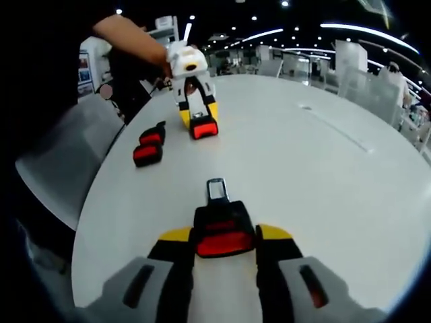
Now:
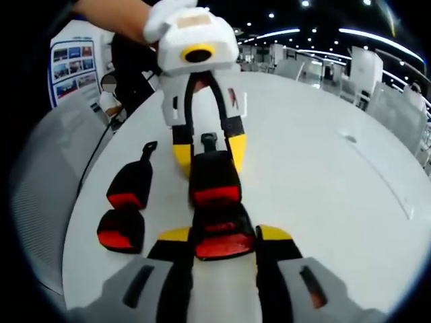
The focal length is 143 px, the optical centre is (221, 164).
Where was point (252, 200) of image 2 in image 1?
[224, 135]
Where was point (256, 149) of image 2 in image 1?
[228, 117]
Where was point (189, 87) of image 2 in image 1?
[187, 83]
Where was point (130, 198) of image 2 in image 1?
[155, 138]
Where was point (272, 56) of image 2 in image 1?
[258, 58]
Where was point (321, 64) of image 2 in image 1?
[308, 61]
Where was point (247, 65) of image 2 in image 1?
[235, 68]
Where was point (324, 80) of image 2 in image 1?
[312, 76]
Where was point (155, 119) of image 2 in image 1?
[160, 112]
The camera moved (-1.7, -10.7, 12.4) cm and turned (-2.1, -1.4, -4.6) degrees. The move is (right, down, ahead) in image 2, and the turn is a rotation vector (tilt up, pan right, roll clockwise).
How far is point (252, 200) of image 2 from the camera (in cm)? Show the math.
In image 1: (224, 135)
Lens distortion: small
With the camera's turn undone = (224, 135) rotated by (2.1, 1.4, 4.6) degrees = (230, 130)
Shift in y = 130 - 200 = -70 px
Pixels from centre = 130 - 164 = -34 px
Depth = (focal length * move down - pixels from centre * move ahead) / shift = (143 * (-10.7) - (-34) * 12.4) / (-70) = (-1530.1 - (-421.6)) / (-70) = -1108.5 / (-70) = 15.8 cm
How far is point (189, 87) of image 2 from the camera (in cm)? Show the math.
In image 1: (187, 83)
Lens distortion: too large to triangulate
Estimated depth ~ 13.5 cm
